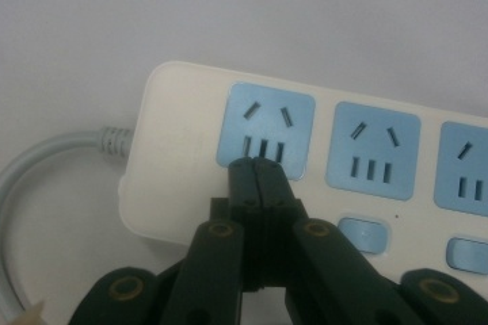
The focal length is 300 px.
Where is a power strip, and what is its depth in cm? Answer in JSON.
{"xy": [359, 156], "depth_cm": 11.3}
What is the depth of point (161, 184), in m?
0.11
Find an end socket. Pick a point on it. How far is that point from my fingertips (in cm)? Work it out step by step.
Where the fingertips would meet: pixel (249, 179), depth ≈ 11.2 cm
End socket: pixel (265, 133), depth ≈ 11.5 cm
Forward = object depth - fingertip depth = 11.5 - 11.2 = 0.3 cm
Right of the fingertips ≈ 0.6 cm
Down from the fingertips ≈ -1.8 cm
Straight-line distance = √(forward² + right² + down²) = √(0.3² + 0.6² + (-1.8)²) = 1.9 cm
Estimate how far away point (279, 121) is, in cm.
11.5
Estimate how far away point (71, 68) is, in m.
0.15
